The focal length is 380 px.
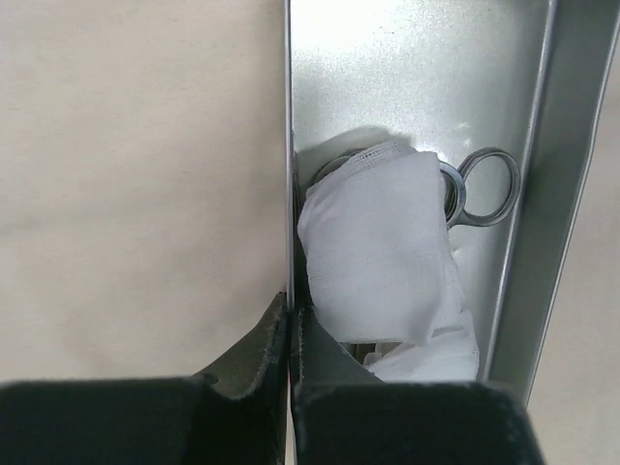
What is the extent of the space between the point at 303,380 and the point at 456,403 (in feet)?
0.140

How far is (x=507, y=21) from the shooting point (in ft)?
0.409

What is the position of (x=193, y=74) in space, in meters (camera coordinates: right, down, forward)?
(-0.040, -0.053, 0.123)

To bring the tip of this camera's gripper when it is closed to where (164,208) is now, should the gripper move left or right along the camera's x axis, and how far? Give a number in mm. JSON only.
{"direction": "left", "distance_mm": 47}

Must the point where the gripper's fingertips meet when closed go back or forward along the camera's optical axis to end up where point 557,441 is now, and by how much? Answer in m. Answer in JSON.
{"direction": "forward", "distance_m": 0.041}

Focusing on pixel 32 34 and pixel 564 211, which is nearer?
pixel 32 34

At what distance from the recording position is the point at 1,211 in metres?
0.133

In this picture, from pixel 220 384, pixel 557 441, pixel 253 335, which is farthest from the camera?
pixel 557 441

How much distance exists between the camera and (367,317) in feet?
0.412

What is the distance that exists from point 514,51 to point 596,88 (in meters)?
0.030

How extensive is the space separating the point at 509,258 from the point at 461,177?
1.78 inches

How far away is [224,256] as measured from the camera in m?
0.144

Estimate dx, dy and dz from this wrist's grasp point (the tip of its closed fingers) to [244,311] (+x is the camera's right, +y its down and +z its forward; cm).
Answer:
(-2.1, 0.6, 0.4)

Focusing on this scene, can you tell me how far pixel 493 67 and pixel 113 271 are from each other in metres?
0.157

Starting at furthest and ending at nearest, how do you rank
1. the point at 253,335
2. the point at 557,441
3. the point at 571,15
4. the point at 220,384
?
the point at 557,441 > the point at 571,15 > the point at 253,335 > the point at 220,384

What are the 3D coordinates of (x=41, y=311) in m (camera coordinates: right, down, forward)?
(-0.108, 0.030, 0.147)

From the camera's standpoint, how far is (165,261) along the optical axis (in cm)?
14.3

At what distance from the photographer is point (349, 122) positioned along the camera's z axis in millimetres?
131

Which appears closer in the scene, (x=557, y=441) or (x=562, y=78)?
(x=562, y=78)

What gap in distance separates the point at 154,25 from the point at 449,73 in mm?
98

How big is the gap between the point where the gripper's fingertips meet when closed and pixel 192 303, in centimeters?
4.1

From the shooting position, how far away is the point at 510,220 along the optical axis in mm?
149

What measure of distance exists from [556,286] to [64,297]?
0.194 meters

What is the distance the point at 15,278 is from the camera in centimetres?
14.1

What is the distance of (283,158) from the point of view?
0.133 m

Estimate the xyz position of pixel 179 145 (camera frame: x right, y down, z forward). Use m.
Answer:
(-0.047, -0.031, 0.130)
